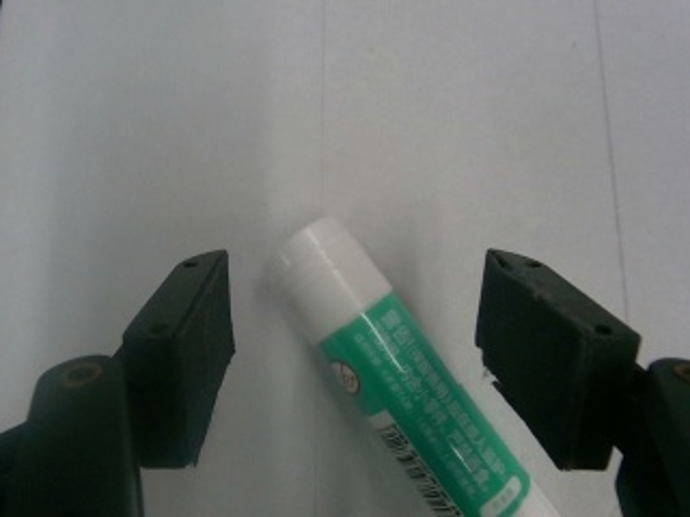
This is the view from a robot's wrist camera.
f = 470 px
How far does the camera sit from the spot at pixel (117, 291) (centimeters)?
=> 13.3
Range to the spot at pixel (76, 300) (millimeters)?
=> 131
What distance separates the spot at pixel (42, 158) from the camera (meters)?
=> 0.138
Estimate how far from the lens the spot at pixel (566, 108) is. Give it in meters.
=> 0.154
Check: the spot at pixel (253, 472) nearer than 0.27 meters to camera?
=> Yes
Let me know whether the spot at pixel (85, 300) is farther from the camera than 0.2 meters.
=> No
